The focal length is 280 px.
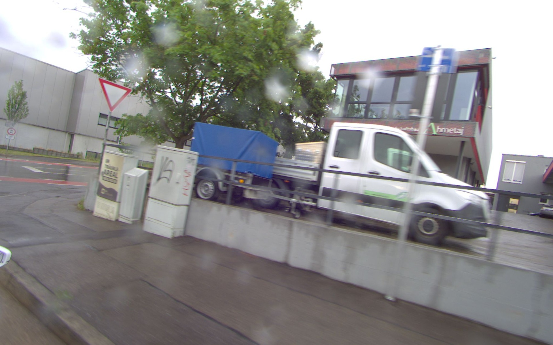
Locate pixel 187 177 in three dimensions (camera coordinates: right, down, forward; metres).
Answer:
(-1.65, -0.05, 5.19)

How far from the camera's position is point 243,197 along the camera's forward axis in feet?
23.0

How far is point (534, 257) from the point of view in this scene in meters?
6.07

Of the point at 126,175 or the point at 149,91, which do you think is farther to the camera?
the point at 149,91

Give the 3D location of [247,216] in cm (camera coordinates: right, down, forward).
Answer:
(-51, 59, 479)

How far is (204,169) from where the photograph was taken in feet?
19.2

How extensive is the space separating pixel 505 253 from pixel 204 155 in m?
6.59

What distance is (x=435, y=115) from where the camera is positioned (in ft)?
12.0

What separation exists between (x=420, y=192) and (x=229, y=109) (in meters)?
8.03

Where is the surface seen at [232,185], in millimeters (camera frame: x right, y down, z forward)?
(-812, 86, 5109)

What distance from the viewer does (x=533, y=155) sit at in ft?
117

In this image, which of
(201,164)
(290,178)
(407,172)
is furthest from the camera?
(290,178)

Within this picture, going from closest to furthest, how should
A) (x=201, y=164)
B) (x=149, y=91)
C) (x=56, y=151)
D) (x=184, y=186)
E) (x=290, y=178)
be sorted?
1. (x=184, y=186)
2. (x=201, y=164)
3. (x=290, y=178)
4. (x=149, y=91)
5. (x=56, y=151)

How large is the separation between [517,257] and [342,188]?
366 cm

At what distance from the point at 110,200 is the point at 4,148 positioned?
3368 centimetres

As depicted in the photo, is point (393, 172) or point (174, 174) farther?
point (393, 172)

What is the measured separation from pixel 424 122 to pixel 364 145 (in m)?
2.56

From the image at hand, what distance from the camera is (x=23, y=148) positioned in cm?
3411

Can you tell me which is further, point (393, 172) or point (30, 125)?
point (30, 125)

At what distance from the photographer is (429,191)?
17.8 ft

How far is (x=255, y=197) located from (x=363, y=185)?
7.69ft

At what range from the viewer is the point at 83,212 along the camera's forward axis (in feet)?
22.3

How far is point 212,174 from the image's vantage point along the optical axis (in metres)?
6.05
